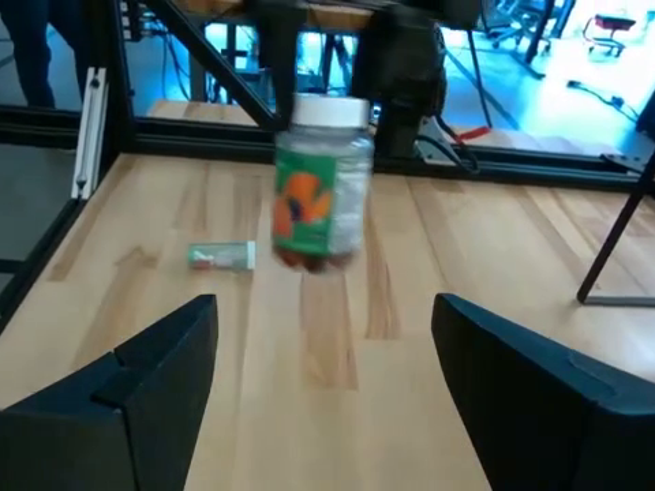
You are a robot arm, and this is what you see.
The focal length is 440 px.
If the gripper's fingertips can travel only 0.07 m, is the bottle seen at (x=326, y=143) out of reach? yes
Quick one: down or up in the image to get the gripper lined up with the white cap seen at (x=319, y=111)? up
